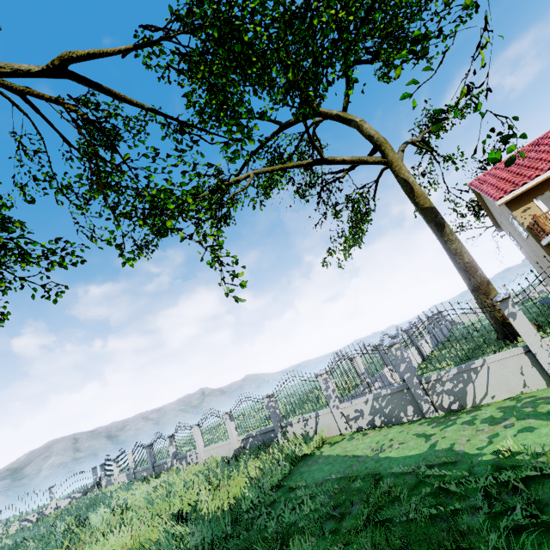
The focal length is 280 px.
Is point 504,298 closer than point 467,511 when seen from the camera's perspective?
No

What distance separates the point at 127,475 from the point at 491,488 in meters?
26.0

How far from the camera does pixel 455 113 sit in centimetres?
396

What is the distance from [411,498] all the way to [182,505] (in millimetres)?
8185

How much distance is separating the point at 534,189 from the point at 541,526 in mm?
17230

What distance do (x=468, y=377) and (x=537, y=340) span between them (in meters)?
1.92

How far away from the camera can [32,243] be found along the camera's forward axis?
944cm

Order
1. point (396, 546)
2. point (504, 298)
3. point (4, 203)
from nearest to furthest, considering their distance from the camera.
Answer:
1. point (396, 546)
2. point (504, 298)
3. point (4, 203)

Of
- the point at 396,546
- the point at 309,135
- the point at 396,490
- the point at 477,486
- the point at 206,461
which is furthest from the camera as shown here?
the point at 309,135

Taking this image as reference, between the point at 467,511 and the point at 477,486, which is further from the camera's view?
the point at 477,486

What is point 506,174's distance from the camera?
55.2ft

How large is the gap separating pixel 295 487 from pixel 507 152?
8.57 m

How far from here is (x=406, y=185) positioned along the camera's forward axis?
16.2 meters

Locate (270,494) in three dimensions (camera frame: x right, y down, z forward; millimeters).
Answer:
(-129, 5995, 7508)

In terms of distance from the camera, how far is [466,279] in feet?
48.4

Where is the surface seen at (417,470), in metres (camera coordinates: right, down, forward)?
(2.82, 3.87, 5.45)

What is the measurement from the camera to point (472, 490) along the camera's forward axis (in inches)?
167

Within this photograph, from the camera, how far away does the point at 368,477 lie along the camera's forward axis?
6.08 metres

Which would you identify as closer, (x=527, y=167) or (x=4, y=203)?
(x=4, y=203)

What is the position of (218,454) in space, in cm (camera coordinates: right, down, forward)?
(-300, 955, 1466)

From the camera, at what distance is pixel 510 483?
391 cm

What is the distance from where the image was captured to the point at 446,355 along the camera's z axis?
56.5 feet

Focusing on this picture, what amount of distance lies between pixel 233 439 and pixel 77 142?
19.7 m
